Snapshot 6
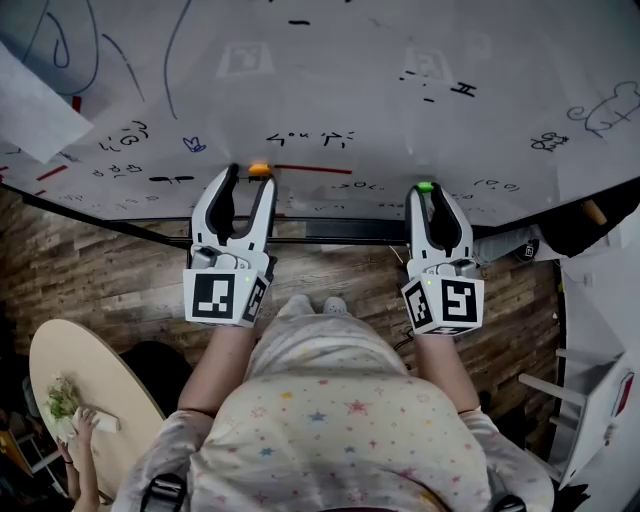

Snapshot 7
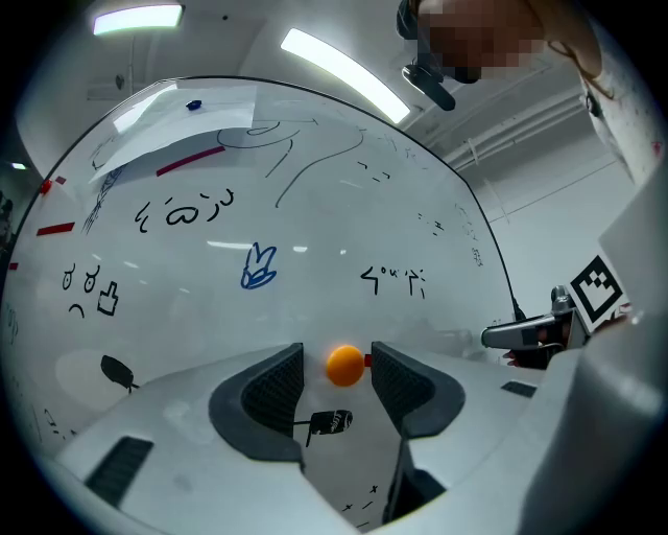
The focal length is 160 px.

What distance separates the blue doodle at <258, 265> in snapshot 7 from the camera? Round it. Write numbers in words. Eleven centimetres.
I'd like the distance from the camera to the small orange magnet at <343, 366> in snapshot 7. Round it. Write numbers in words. Ten centimetres.
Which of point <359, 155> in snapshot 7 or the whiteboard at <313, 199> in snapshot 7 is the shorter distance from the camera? The whiteboard at <313, 199> in snapshot 7.
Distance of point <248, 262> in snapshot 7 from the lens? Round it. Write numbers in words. Eleven centimetres.
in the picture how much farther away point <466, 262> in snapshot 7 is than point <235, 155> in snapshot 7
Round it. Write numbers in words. Eleven centimetres.
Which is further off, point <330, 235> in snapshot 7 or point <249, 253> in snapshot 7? Point <330, 235> in snapshot 7.
